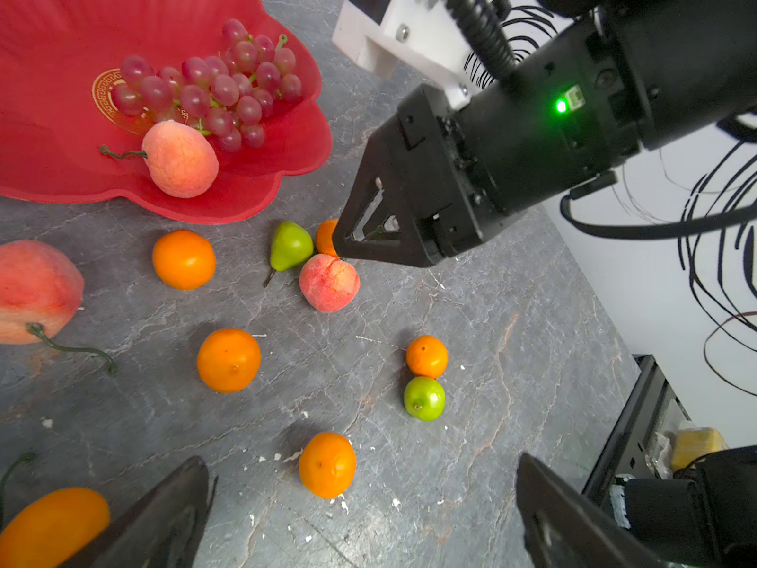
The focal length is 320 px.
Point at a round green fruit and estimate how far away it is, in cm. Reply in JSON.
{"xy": [425, 397], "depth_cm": 23.0}
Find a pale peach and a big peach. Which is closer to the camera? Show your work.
Pale peach: pixel (181, 159), depth ≈ 19.1 cm
Big peach: pixel (15, 293), depth ≈ 12.8 cm
Compare the depths: 12.8 < 19.1
Answer: big peach
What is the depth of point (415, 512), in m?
0.219
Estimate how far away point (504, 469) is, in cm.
27.5
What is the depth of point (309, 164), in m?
0.226
